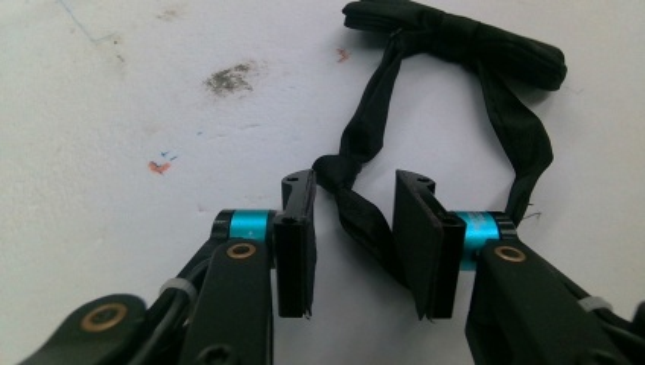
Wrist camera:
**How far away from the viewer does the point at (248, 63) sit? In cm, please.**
16.4 centimeters

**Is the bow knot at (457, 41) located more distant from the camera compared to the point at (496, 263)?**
yes

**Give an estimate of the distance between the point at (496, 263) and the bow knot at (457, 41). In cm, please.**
12.3 centimeters

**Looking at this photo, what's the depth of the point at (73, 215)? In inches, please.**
4.8 inches

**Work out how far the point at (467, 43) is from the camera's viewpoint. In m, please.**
0.151 meters

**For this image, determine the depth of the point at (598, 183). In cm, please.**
12.0 centimeters

